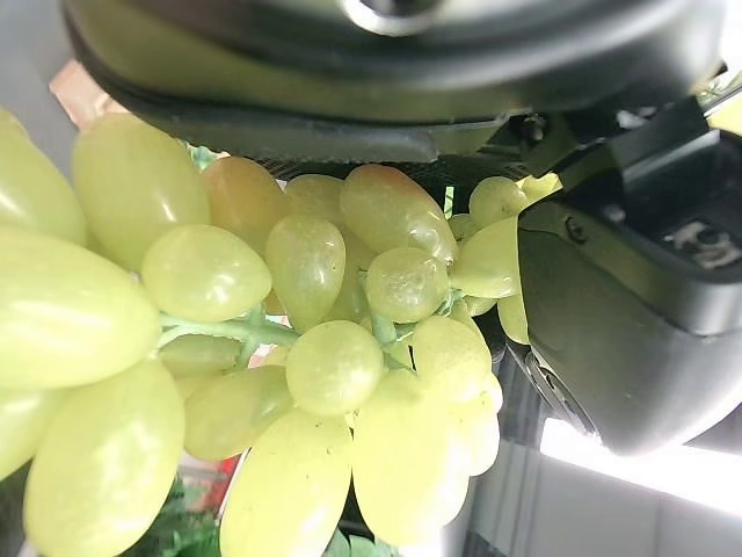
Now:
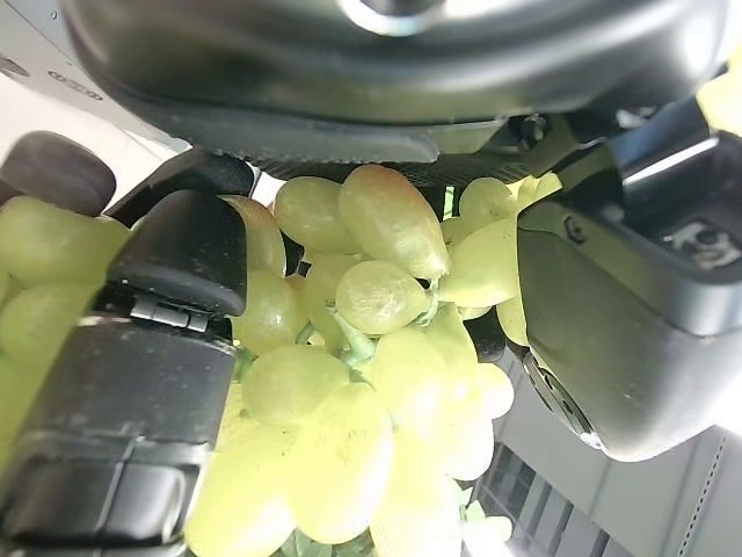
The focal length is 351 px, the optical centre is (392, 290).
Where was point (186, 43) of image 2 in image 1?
on the gripper
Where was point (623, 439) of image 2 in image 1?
on the gripper
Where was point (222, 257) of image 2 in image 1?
moved
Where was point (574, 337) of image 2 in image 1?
on the gripper
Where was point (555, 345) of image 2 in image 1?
on the gripper
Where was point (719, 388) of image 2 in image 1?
on the gripper
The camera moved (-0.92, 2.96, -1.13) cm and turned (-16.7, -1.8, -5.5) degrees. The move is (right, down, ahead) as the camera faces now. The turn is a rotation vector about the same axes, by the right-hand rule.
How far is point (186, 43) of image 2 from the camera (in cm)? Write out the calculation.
Same point in image 1: it moves with the camera, so can't triangulate
Estimated depth ~ 4.5 cm
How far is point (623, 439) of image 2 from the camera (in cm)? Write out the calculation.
Same point in image 1: it moves with the camera, so can't triangulate
Estimated depth ~ 8.1 cm
